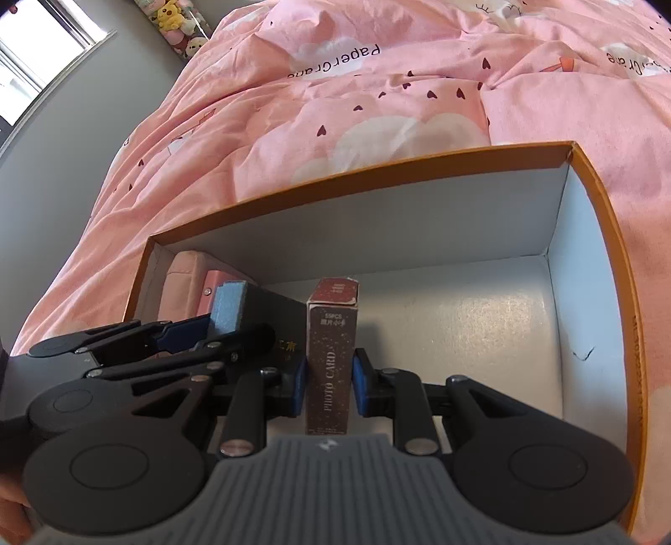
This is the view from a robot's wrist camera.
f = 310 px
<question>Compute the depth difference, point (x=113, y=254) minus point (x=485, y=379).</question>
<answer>11.6 centimeters</answer>
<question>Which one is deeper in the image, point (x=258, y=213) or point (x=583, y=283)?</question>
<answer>Point (x=258, y=213)</answer>
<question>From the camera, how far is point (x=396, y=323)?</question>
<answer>23.6 centimeters</answer>
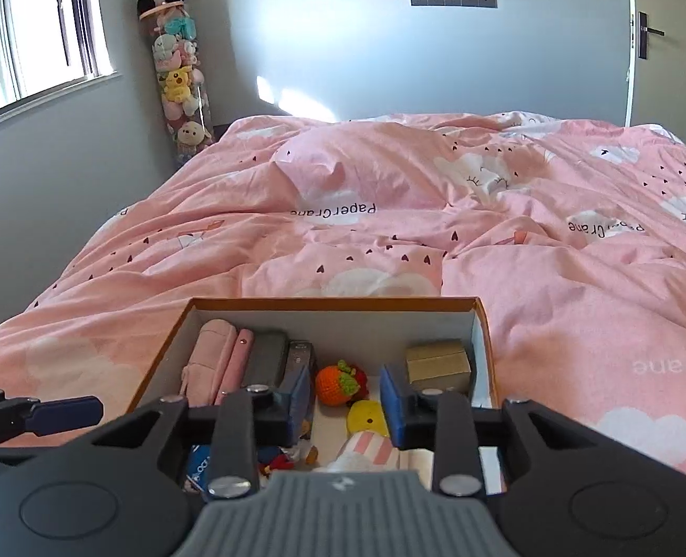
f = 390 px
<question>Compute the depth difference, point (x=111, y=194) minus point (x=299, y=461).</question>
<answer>136.5 centimeters</answer>
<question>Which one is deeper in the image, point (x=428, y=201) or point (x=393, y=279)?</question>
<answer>Point (x=428, y=201)</answer>
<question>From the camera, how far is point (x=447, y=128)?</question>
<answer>105.0 centimeters</answer>
